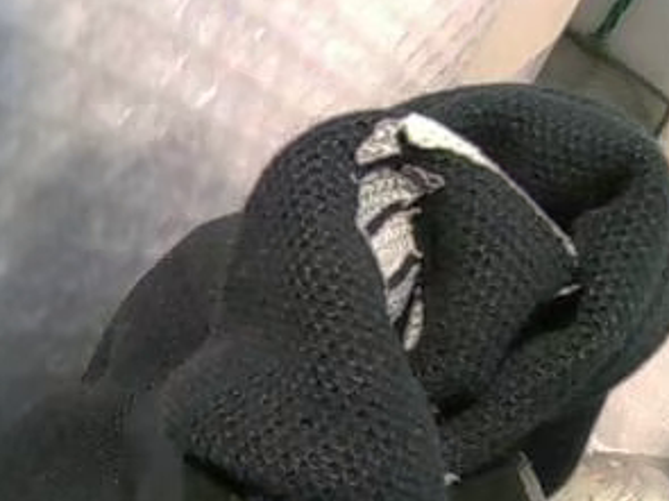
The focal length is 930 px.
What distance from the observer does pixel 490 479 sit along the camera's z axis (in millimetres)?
72

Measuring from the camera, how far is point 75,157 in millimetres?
125

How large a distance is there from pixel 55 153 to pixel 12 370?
0.042 metres

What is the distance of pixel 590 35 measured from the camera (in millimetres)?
458

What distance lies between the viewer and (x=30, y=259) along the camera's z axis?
0.130 meters

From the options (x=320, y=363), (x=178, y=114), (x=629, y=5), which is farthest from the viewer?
(x=629, y=5)

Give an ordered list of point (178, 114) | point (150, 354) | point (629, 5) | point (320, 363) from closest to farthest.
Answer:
1. point (320, 363)
2. point (150, 354)
3. point (178, 114)
4. point (629, 5)

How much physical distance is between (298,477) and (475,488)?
17 millimetres

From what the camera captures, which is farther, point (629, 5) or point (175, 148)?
point (629, 5)

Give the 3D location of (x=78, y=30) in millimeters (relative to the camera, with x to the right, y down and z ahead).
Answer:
(-31, -27, 111)

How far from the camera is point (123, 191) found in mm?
138

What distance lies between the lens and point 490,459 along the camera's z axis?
0.073 m

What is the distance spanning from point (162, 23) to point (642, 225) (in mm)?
72

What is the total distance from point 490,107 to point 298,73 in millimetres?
83

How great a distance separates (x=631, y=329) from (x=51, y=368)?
0.105 meters

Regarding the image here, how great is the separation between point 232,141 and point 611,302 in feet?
0.300

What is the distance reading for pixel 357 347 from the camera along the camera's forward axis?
0.065m

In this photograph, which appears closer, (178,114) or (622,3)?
(178,114)

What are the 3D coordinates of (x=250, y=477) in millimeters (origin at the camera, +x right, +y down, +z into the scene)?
(-6, 16, 63)

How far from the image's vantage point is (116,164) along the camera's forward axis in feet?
0.435

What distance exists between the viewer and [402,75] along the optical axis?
0.638ft

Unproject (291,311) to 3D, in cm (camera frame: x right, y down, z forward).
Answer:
(-0.3, 0.4, 6.7)

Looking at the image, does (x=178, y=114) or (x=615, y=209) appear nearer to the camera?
(x=615, y=209)
